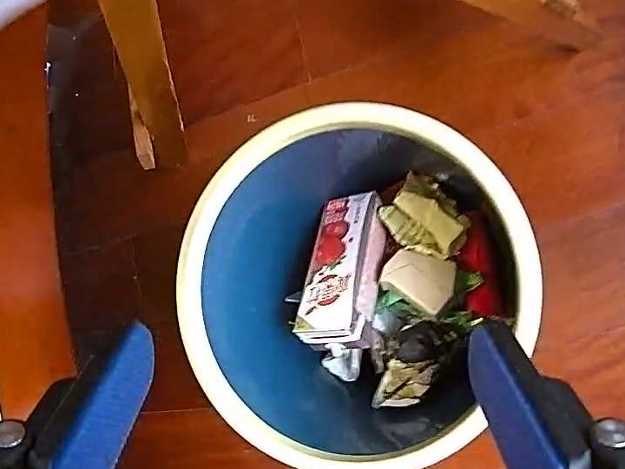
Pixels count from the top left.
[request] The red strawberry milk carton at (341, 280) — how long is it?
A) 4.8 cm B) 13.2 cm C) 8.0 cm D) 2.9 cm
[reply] B
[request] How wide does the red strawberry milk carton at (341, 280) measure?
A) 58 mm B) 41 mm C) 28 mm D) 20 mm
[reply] A
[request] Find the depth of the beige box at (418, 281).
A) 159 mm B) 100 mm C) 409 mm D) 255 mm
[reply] C
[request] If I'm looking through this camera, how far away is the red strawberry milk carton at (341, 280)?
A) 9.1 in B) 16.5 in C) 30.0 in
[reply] B
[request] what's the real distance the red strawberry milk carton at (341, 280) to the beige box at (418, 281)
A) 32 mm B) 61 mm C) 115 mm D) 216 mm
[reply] B
